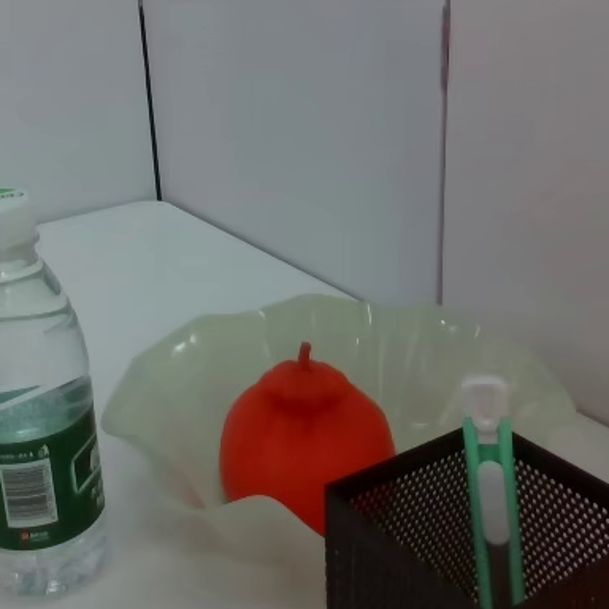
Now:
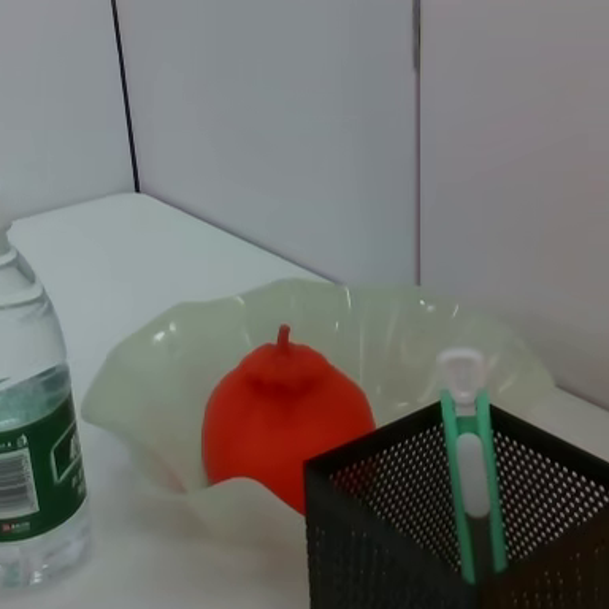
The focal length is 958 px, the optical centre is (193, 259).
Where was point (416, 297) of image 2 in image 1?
[437, 317]
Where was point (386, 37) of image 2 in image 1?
[414, 56]
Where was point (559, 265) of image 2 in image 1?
[583, 290]
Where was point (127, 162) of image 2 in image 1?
[150, 170]
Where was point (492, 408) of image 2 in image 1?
[514, 436]
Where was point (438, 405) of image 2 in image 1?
[460, 431]
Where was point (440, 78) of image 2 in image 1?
[467, 98]
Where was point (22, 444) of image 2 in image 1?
[44, 455]
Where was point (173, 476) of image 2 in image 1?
[191, 490]
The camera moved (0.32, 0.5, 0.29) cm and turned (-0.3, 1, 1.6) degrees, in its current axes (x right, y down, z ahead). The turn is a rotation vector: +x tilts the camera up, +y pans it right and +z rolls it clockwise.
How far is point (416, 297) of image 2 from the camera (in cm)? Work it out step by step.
Same point in image 1: (437, 317)
Lens distortion: small
With the camera's turn undone = (437, 317) rotated by (0.3, -1, -1.6) degrees = (421, 305)
Disparity in y = 305 - 297 = 8 px, too small to triangulate
Estimated depth ~ 53.1 cm
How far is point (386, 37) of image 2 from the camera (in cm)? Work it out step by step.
Same point in image 1: (414, 56)
Lens distortion: small
With the camera's turn undone = (414, 56) rotated by (0.3, -1, -1.6) degrees = (391, 46)
Disparity in y = 46 - 37 = 9 px, too small to triangulate
Estimated depth ~ 58.2 cm
